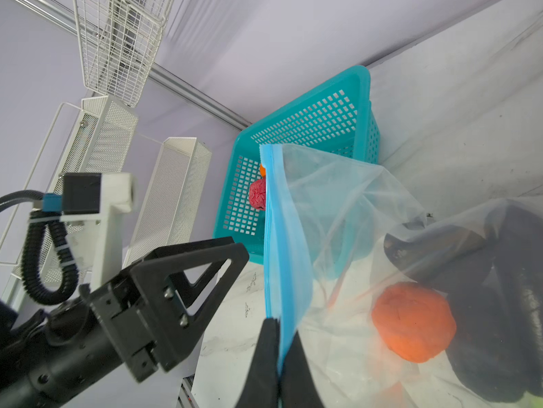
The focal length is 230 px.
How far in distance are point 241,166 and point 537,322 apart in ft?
1.625

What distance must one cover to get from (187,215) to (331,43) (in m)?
0.442

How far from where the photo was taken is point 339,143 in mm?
426

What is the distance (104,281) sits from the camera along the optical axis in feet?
0.576

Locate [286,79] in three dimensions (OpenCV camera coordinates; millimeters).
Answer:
(36, -278, 539)

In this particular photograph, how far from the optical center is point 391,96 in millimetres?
367

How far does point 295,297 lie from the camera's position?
0.266ft

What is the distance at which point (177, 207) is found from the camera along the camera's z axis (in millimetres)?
492

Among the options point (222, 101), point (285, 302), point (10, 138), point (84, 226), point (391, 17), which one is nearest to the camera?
point (285, 302)

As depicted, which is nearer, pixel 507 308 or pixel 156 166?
pixel 507 308

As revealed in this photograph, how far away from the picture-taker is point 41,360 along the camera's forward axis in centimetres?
15.9

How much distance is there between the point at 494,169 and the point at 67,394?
420 mm

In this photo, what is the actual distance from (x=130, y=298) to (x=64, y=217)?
76 mm

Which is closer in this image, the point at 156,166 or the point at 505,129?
the point at 505,129

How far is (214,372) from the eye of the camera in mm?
552

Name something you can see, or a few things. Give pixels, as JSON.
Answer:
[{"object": "bag", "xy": [342, 197]}, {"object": "eggplant", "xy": [527, 283]}]

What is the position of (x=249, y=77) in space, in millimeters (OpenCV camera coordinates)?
(-54, -295, 564)

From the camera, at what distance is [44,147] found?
1.565 ft
